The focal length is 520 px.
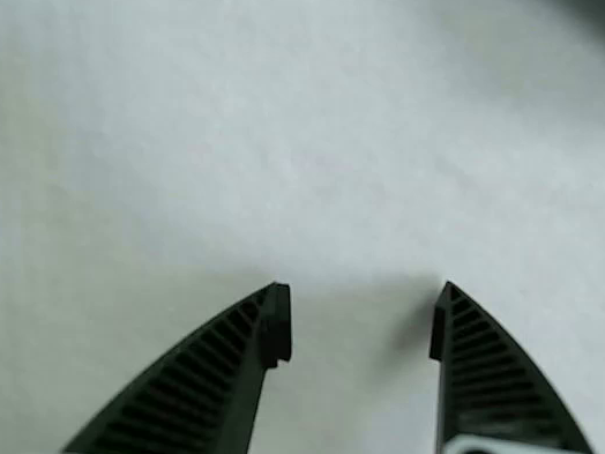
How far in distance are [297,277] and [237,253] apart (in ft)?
0.070

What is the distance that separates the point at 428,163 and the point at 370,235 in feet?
0.097

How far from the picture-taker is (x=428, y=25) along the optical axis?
0.553 ft

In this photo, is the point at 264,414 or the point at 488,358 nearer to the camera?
the point at 488,358

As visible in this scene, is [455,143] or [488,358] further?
[455,143]

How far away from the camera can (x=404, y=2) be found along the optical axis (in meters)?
0.169

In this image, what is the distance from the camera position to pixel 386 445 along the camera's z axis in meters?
0.163

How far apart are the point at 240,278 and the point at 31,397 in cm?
8.0

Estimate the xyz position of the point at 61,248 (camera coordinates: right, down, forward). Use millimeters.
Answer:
(-80, 7, 176)

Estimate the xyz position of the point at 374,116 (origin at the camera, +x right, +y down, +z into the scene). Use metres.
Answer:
(0.023, -0.036, 0.169)

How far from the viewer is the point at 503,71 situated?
165 millimetres

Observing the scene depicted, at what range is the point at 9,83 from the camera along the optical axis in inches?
7.07

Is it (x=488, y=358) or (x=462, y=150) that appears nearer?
(x=488, y=358)

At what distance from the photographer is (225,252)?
17.1 centimetres

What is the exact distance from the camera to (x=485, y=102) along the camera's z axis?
16.6cm

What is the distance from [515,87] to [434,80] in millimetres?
25

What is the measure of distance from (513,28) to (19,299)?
0.603 ft

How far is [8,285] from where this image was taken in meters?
0.177

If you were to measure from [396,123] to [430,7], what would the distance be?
1.53 inches

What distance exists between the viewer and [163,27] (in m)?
0.176

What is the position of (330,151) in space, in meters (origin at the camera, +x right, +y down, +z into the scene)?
(0.009, -0.024, 0.169)
